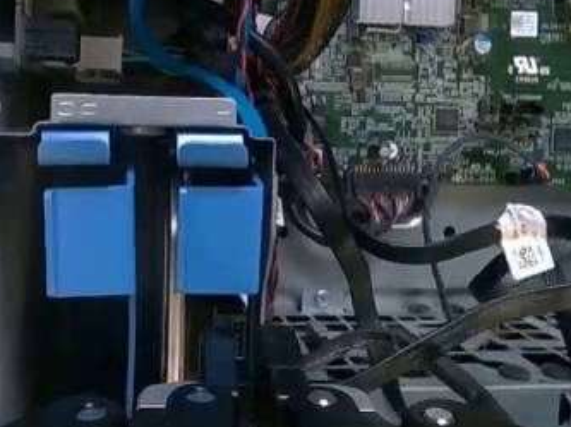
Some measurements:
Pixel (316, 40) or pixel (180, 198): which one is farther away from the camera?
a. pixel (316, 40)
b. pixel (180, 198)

a. pixel (316, 40)

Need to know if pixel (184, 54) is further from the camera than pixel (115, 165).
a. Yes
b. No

a. Yes

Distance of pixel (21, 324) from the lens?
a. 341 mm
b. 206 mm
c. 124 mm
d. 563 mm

b. 206 mm

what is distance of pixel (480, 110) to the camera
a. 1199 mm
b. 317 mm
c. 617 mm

b. 317 mm

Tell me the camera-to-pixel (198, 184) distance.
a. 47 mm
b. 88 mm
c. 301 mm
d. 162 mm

d. 162 mm

